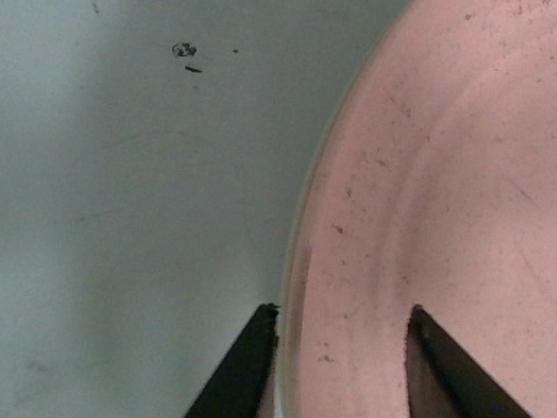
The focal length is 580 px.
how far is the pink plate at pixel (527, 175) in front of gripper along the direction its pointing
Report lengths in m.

0.062 m

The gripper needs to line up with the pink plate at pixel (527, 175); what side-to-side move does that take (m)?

0.060 m right

